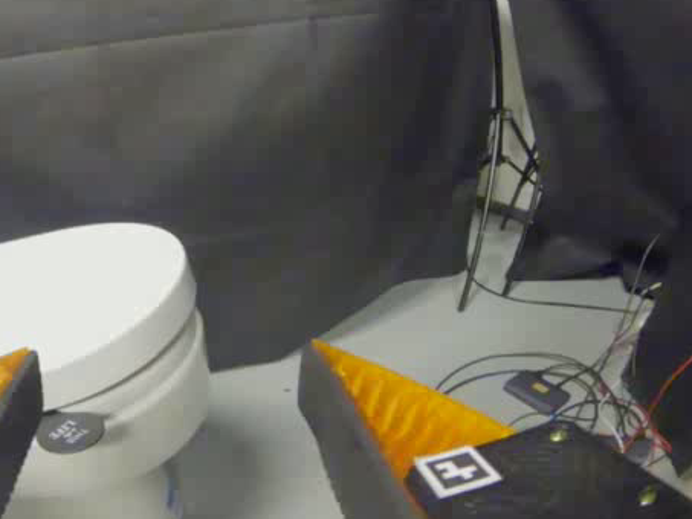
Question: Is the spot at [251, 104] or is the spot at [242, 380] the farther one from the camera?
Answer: the spot at [242, 380]

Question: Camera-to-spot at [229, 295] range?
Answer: 909 mm

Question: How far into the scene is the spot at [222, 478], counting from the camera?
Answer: 717 mm

